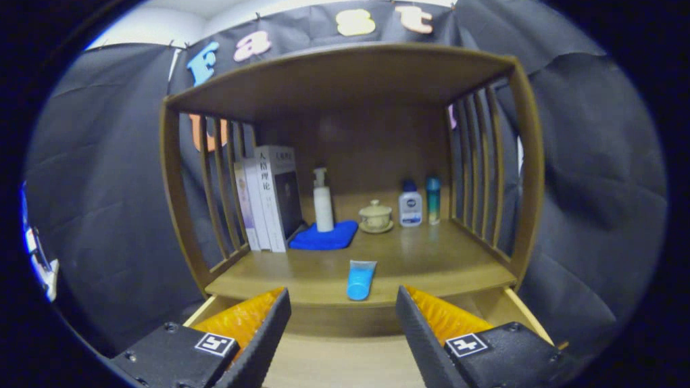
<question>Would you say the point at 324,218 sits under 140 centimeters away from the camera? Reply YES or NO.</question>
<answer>YES</answer>
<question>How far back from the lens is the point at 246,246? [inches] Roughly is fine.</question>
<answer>19 inches from the camera.</answer>
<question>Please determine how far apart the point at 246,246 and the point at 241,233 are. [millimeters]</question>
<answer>I'd say 38 millimeters.</answer>
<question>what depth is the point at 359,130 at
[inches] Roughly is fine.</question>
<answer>Close to 22 inches.</answer>
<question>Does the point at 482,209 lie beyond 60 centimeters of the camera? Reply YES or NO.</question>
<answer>NO</answer>
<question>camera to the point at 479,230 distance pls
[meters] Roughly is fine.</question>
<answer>Roughly 0.40 meters from the viewpoint.</answer>
